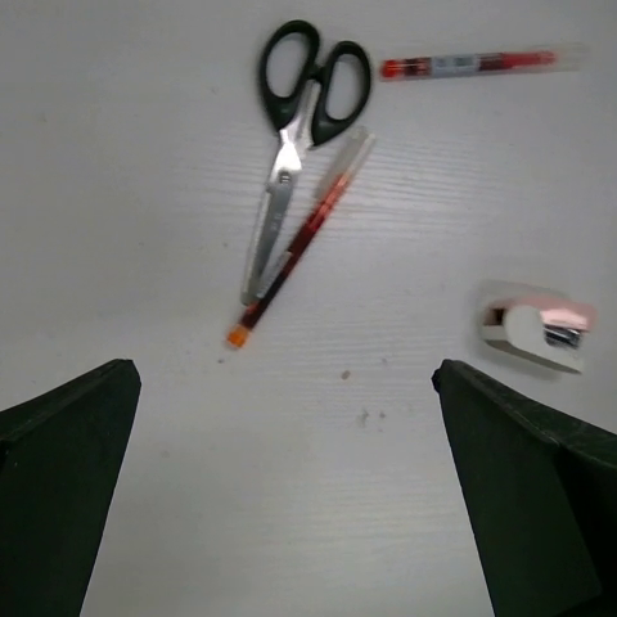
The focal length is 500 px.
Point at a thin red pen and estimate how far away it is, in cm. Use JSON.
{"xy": [356, 151], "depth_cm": 28.8}
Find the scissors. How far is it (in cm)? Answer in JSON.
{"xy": [301, 121], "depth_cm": 27.7}
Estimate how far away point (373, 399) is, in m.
0.289
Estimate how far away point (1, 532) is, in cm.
8.4
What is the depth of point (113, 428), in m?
0.132
